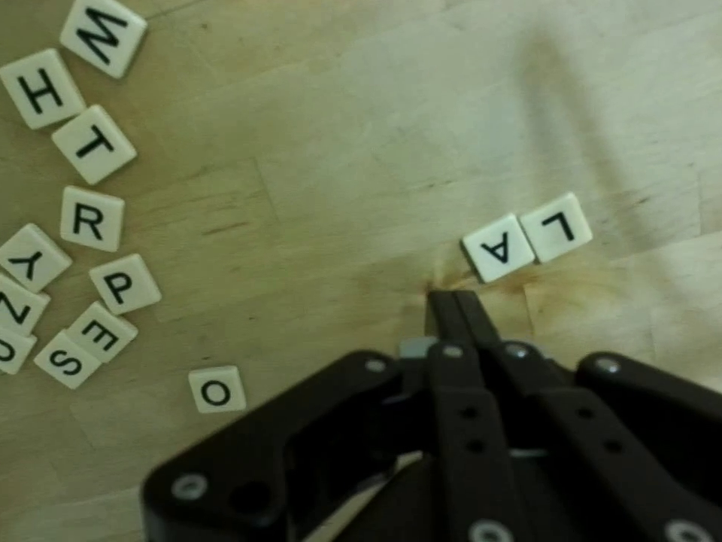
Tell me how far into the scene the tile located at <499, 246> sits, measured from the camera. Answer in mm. 187
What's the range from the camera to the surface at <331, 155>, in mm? 175
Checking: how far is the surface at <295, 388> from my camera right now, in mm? 112
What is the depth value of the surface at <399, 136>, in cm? 17
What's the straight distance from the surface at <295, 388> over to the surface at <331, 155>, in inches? 3
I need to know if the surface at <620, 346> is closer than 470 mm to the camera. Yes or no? yes
